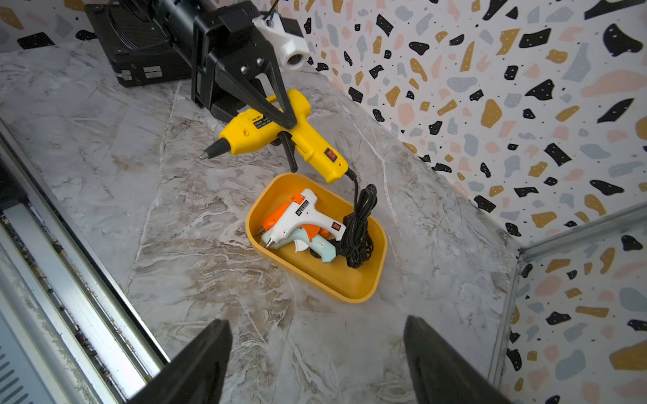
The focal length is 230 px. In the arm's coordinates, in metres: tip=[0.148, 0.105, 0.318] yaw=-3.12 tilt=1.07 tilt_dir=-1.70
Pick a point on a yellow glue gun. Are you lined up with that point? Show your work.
Yellow glue gun: at (258, 134)
Spot straight below the gripper: (267, 351)
Gap right in the picture ≈ -0.047 m
Gap up in the picture ≈ 0.163 m
Picture right, in the arm's axes = (cos(yaw), sin(yaw)) = (cos(-3.12), sin(-3.12)) = (-1.000, -0.022)
Picture up, in the arm's axes = (-sin(yaw), cos(yaw)) = (0.022, -1.000)
Move = gap right × picture right + gap up × picture up = -0.047 × (-1.000, -0.022) + 0.163 × (0.022, -1.000) = (0.051, -0.162) m
Goal = tip + move = (0.148, 0.105) + (0.051, -0.162) = (0.199, -0.057) m
Distance to move = √(0.051² + (-0.162)²) = 0.170 m
Lined up (within 0.02 m)? 0.170 ≥ 0.02, so no
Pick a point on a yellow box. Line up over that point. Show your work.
Yellow box: at (335, 276)
Spot straight below the gripper: (267, 351)
Gap right in the picture ≈ 0.112 m
Gap up in the picture ≈ 0.116 m
Picture right, in the arm's axes = (cos(yaw), sin(yaw)) = (cos(-3.12), sin(-3.12)) = (-1.000, -0.022)
Picture up, in the arm's axes = (-sin(yaw), cos(yaw)) = (0.022, -1.000)
Move = gap right × picture right + gap up × picture up = 0.112 × (-1.000, -0.022) + 0.116 × (0.022, -1.000) = (-0.109, -0.118) m
Goal = tip + move = (0.148, 0.105) + (-0.109, -0.118) = (0.039, -0.013) m
Distance to move = √((-0.109)² + (-0.118)²) = 0.161 m
Already lined up (within 0.02 m)? 0.161 ≥ 0.02, so no
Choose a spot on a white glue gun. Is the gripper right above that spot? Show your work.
White glue gun: at (304, 216)
Spot straight below the gripper: (267, 351)
Gap right in the picture ≈ 0.032 m
Gap up in the picture ≈ 0.181 m
Picture right, in the arm's axes = (cos(yaw), sin(yaw)) = (cos(-3.12), sin(-3.12)) = (-1.000, -0.022)
Picture up, in the arm's axes = (-sin(yaw), cos(yaw)) = (0.022, -1.000)
Move = gap right × picture right + gap up × picture up = 0.032 × (-1.000, -0.022) + 0.181 × (0.022, -1.000) = (-0.028, -0.182) m
Goal = tip + move = (0.148, 0.105) + (-0.028, -0.182) = (0.120, -0.077) m
Distance to move = √((-0.028)² + (-0.182)²) = 0.184 m
Lined up (within 0.02 m)? 0.184 ≥ 0.02, so no
